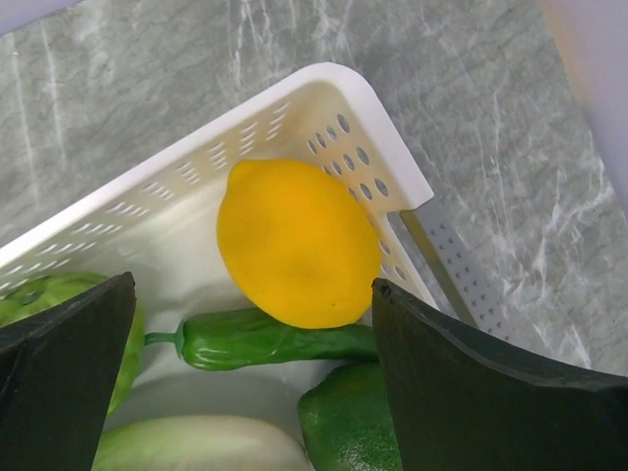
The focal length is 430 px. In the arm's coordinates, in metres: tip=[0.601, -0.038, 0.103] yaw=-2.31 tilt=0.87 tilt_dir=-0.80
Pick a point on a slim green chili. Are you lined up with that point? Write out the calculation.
Slim green chili: pixel (265, 340)
Going straight down, the gripper lands at: (248, 274)
Error right in the picture: about 0.008 m
Error up in the picture: about -0.034 m
Picture right, in the arm's axes = (cos(yaw), sin(yaw)) = (cos(-2.31), sin(-2.31)) = (-0.674, -0.739)
Picture up, in the arm's axes = (-sin(yaw), cos(yaw)) = (0.739, -0.674)
Move = error right * picture right + error up * picture up = 0.008 * (-0.674, -0.739) + (-0.034) * (0.739, -0.674) = (-0.031, 0.017) m
Goal = tip + move = (0.601, -0.038) + (-0.031, 0.017) = (0.570, -0.021) m
Distance to move = sqrt((-0.031)^2 + 0.017^2) = 0.035 m
Lined up (within 0.02 m)? 0.035 >= 0.02, so no
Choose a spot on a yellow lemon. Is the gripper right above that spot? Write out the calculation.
Yellow lemon: pixel (299, 244)
Going straight down, the gripper lands at: (248, 274)
Error right in the picture: about 0.022 m
Error up in the picture: about 0.013 m
Picture right, in the arm's axes = (cos(yaw), sin(yaw)) = (cos(-2.31), sin(-2.31)) = (-0.674, -0.739)
Picture up, in the arm's axes = (-sin(yaw), cos(yaw)) = (0.739, -0.674)
Move = error right * picture right + error up * picture up = 0.022 * (-0.674, -0.739) + 0.013 * (0.739, -0.674) = (-0.005, -0.025) m
Goal = tip + move = (0.601, -0.038) + (-0.005, -0.025) = (0.596, -0.063) m
Distance to move = sqrt((-0.005)^2 + (-0.025)^2) = 0.025 m
Lined up (within 0.02 m)? 0.025 >= 0.02, so no
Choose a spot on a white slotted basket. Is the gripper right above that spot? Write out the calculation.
White slotted basket: pixel (353, 106)
Going straight down, the gripper lands at: (248, 274)
Error right in the picture: about 0.038 m
Error up in the picture: about 0.064 m
Picture right, in the arm's axes = (cos(yaw), sin(yaw)) = (cos(-2.31), sin(-2.31)) = (-0.674, -0.739)
Picture up, in the arm's axes = (-sin(yaw), cos(yaw)) = (0.739, -0.674)
Move = error right * picture right + error up * picture up = 0.038 * (-0.674, -0.739) + 0.064 * (0.739, -0.674) = (0.022, -0.071) m
Goal = tip + move = (0.601, -0.038) + (0.022, -0.071) = (0.623, -0.109) m
Distance to move = sqrt(0.022^2 + (-0.071)^2) = 0.074 m
Lined up (within 0.02 m)? 0.074 >= 0.02, so no
